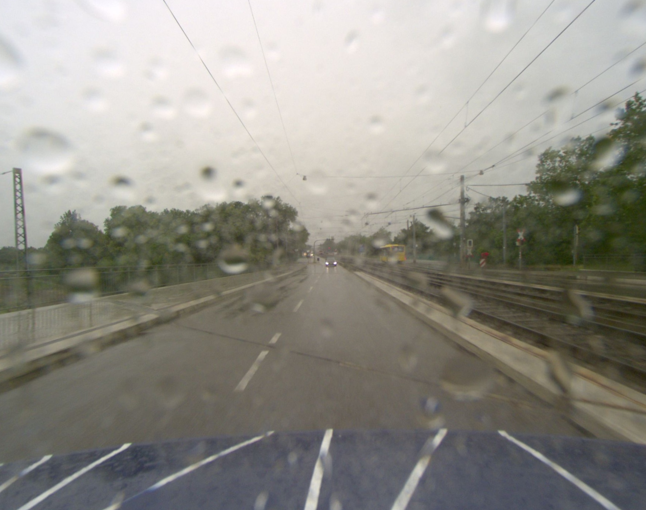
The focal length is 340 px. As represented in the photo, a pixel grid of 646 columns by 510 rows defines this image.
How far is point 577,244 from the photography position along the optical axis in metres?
35.6

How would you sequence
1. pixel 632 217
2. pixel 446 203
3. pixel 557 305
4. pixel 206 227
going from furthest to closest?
pixel 206 227, pixel 446 203, pixel 632 217, pixel 557 305

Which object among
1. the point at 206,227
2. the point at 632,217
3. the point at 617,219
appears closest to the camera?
the point at 632,217

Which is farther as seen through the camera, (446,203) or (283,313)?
(446,203)

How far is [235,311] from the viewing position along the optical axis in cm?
1089

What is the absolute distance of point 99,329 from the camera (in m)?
7.85

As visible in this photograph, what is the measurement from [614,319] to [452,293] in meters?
6.07

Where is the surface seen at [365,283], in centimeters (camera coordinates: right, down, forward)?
(251, 168, 1950)

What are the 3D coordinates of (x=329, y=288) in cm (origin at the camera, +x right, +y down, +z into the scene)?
(36, 185, 1828)

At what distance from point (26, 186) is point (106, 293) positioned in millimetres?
13932

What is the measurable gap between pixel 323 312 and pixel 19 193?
2294 cm

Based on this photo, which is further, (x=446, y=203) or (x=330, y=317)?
(x=446, y=203)

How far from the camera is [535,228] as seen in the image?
41.7 m

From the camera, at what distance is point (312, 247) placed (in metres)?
79.9

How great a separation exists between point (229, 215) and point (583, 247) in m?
49.4

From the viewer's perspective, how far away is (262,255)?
47.3 metres

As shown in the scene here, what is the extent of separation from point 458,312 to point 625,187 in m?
20.3

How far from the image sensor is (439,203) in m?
39.4

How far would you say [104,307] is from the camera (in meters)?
11.2

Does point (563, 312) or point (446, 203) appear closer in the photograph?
point (563, 312)

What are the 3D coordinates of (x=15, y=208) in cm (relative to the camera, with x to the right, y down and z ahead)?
(-1895, -286, 2135)

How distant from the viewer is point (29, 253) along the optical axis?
71.5 feet

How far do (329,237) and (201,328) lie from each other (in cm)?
7150
